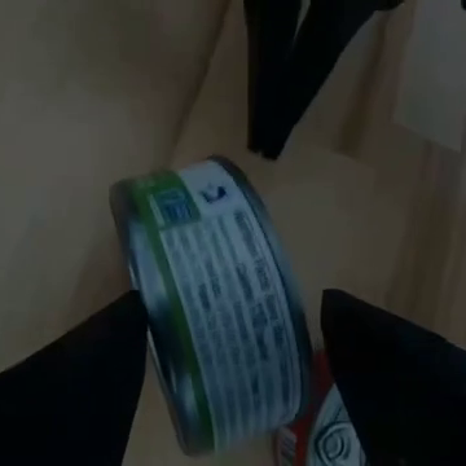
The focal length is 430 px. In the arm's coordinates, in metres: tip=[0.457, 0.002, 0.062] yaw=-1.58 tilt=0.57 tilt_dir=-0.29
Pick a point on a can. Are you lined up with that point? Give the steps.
Can: pixel (212, 280)
Going straight down, the gripper lands at: (237, 308)
Offset right in the picture: about -0.009 m
Offset up in the picture: about 0.007 m
Picture right, in the arm's axes = (cos(yaw), sin(yaw)) = (cos(-1.58), sin(-1.58)) = (-0.009, -1.000)
Picture up, in the arm's axes = (-sin(yaw), cos(yaw)) = (1.000, -0.009)
Move = offset right * picture right + offset up * picture up = -0.009 * (-0.009, -1.000) + 0.007 * (1.000, -0.009) = (0.007, 0.009) m
Target = tip + move = (0.457, 0.002) + (0.007, 0.009) = (0.464, 0.011) m
Length of the move = sqrt(0.007^2 + 0.009^2) = 0.011 m
Lined up (within 0.02 m)? 0.011 < 0.02, so yes
